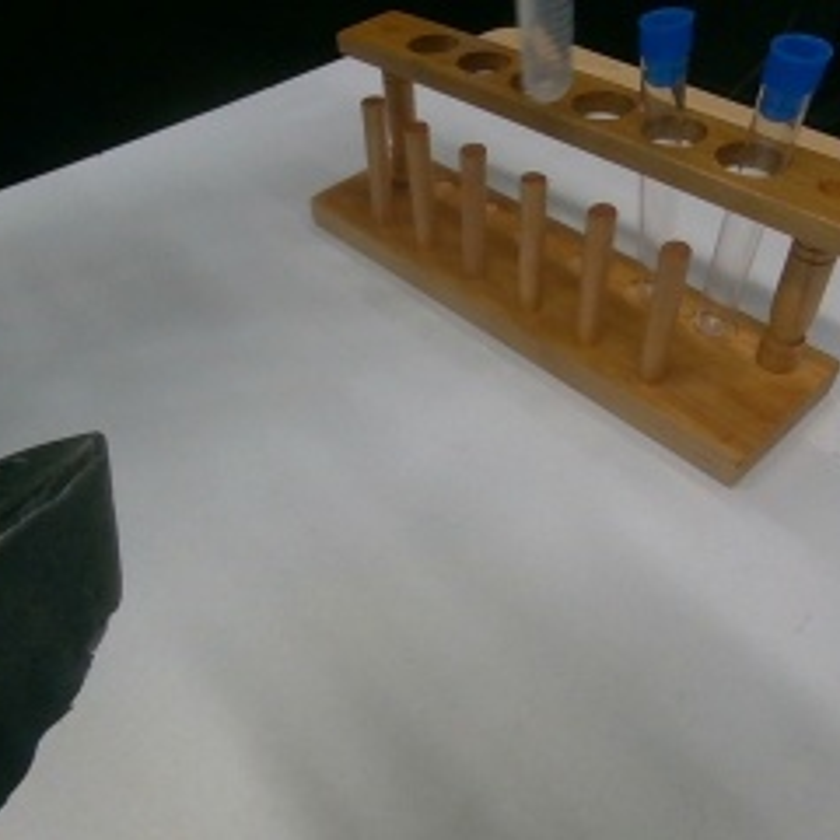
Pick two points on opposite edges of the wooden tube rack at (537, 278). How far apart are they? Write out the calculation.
Actual span ≈ 10.4 cm
Edge pixels: (542, 363), (635, 92)
Span in the image = √((635 − 542)² + (363 − 92)²) = 287 px
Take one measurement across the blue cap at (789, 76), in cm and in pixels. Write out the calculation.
Actual span ≈ 1.6 cm
Edge pixels: (764, 69), (818, 85)
Span in the image = √((818 − 764)² + (85 − 69)²) = 56 px
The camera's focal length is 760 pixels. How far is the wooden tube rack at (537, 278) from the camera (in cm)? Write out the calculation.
Depth = focal length × actual span ÷ span in the image = 760 × 10.4 ÷ 287 = 27.5 cm
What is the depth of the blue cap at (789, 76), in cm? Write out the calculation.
Depth = focal length × actual span ÷ span in the image = 760 × 1.6 ÷ 56 = 21.7 cm
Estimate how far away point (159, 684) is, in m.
0.225
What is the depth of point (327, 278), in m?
0.356
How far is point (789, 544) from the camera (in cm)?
24.4
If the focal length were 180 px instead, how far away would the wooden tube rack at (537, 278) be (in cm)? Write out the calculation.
Depth = focal length × actual span ÷ span in the image = 180 × 10.4 ÷ 287 = 6.5 cm
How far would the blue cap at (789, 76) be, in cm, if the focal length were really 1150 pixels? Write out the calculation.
Depth = focal length × actual span ÷ span in the image = 1150 × 1.6 ÷ 56 = 32.9 cm
